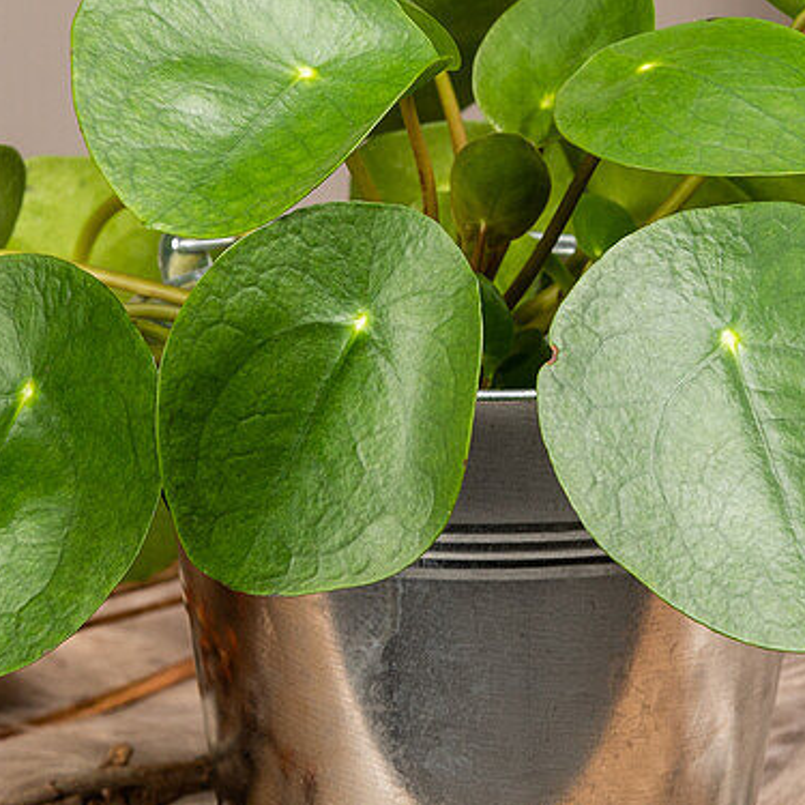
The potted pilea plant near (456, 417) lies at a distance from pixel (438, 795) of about 9.5 centimeters.
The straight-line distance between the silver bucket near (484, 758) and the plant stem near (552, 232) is 10.8 centimeters.
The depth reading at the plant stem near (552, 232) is 69.6 centimeters.
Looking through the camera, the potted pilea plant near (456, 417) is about 62.9 centimeters away.
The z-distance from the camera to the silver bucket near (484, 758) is 67.9 centimeters.
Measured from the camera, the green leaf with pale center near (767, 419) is 62.1 centimeters away.
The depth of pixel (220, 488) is 63.7 centimeters.
